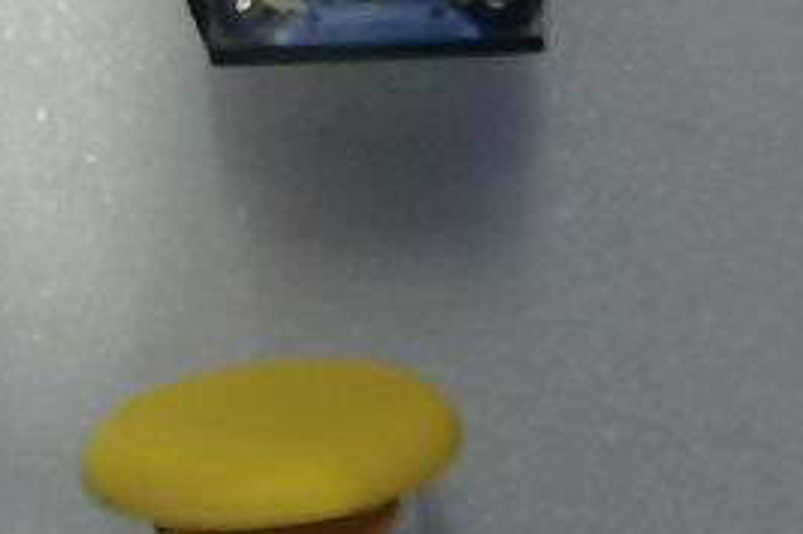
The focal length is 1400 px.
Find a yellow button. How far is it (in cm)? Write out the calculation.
Pixel: (270, 445)
Endpoints: (81, 460), (457, 428)
Size in the image = √((457 − 81)² + (460 − 428)²) = 377 px
Real size ≈ 3.9 cm
Distance = focal length × real size / size in the image = 1400 × 3.9 / 377 = 14.5 cm
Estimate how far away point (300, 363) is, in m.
0.159
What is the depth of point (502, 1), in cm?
13.4
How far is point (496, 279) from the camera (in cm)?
16.6
